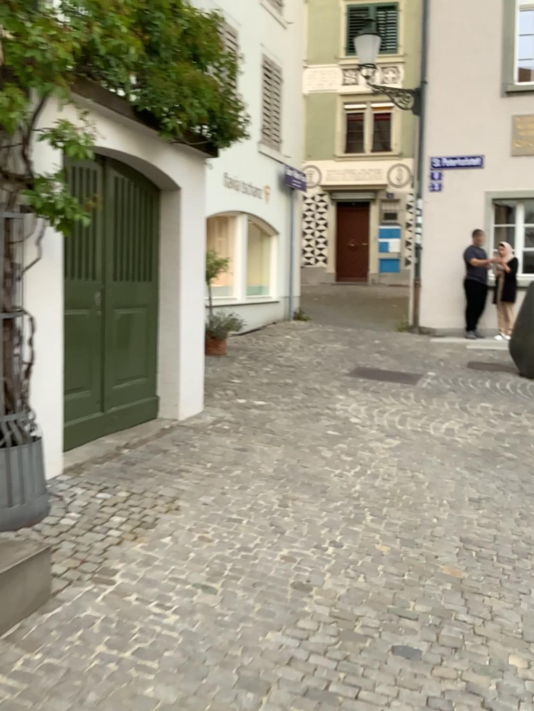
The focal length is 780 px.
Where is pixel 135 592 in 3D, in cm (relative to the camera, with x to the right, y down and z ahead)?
(-53, 96, 317)

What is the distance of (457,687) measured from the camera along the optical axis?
8.96ft

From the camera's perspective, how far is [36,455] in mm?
3930

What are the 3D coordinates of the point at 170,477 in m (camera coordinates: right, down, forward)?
(-0.57, 0.72, 4.64)

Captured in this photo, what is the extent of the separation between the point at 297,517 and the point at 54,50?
2.62 metres

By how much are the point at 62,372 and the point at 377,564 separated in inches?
80.3

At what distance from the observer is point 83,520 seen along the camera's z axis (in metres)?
3.85

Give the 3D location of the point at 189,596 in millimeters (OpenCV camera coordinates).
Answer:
(-316, 978, 3180)

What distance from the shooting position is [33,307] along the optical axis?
4.16 m

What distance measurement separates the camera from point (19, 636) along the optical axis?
280 centimetres

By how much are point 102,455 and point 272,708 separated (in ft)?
8.85

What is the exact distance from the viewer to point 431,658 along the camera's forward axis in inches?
114

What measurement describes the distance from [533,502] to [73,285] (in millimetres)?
3119

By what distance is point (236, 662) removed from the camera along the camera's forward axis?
9.01 ft

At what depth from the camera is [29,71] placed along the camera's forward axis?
3.53m

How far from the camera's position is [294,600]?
10.6 ft
